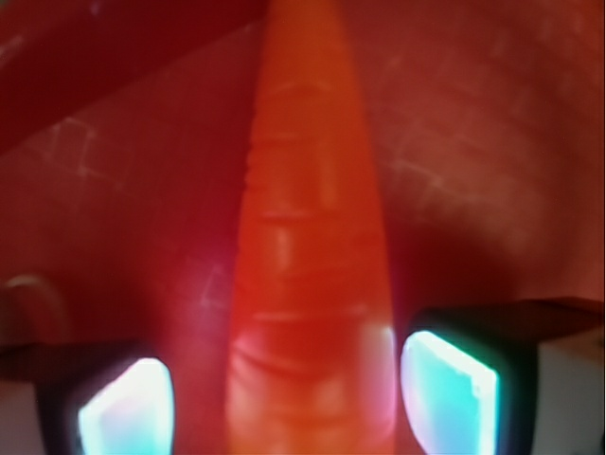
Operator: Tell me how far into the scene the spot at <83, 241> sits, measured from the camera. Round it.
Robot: 8 centimetres
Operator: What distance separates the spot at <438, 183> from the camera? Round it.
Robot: 8 centimetres
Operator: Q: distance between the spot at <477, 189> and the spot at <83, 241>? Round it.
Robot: 10 centimetres
